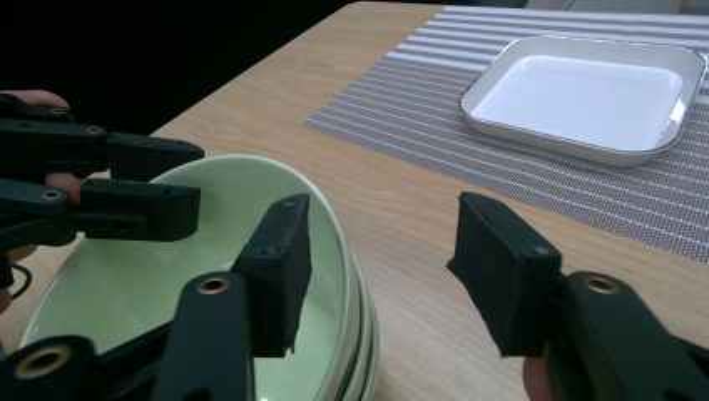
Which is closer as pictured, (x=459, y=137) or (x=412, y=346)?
(x=412, y=346)

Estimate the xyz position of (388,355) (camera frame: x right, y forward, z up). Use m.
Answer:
(0.019, 0.198, -0.085)

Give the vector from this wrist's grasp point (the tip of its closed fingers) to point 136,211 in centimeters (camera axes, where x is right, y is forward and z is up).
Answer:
(-9.0, 2.3, 0.2)

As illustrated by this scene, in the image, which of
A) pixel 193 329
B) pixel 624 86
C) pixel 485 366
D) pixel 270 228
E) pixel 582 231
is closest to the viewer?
pixel 193 329

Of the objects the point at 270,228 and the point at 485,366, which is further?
the point at 485,366

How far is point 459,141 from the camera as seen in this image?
30.5 cm

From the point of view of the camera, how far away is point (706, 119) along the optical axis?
26.2 cm

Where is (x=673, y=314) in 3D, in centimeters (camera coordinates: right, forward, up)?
(16.0, 18.1, -5.8)

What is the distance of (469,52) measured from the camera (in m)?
0.402

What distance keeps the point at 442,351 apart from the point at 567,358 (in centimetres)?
14.2

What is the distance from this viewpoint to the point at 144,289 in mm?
162

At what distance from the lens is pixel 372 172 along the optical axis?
11.91 inches

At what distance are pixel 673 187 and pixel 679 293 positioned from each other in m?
0.078

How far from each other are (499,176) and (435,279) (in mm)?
99

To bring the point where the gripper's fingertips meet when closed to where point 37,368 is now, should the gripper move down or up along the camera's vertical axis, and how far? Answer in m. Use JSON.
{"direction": "down", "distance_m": 0.017}

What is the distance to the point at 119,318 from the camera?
0.497ft

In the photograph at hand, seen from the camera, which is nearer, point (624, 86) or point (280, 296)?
point (280, 296)

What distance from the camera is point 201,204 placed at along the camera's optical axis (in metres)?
0.161

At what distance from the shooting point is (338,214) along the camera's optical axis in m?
0.279

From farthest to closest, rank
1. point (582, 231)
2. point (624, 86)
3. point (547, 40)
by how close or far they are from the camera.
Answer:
1. point (547, 40)
2. point (624, 86)
3. point (582, 231)

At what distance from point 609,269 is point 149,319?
23.9 centimetres

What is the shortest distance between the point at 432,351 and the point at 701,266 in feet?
0.496

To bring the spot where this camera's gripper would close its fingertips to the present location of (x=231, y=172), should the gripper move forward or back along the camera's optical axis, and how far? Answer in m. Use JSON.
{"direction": "forward", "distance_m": 0.036}

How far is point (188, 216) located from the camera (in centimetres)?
14.6

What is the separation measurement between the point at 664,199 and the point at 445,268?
0.470 feet

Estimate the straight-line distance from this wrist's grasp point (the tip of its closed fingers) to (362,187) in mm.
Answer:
181

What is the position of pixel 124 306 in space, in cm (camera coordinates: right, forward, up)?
(-9.8, 15.5, -4.6)
